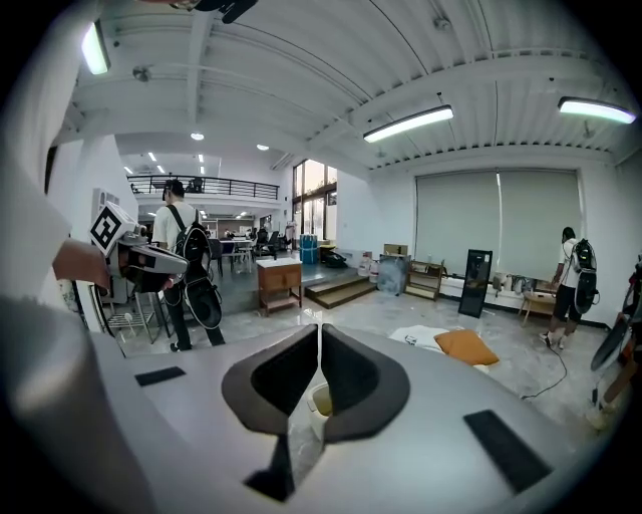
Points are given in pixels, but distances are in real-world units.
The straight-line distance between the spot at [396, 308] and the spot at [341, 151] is 10ft.
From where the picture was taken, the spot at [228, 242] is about 10ft away.
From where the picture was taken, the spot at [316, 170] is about 19ft away.
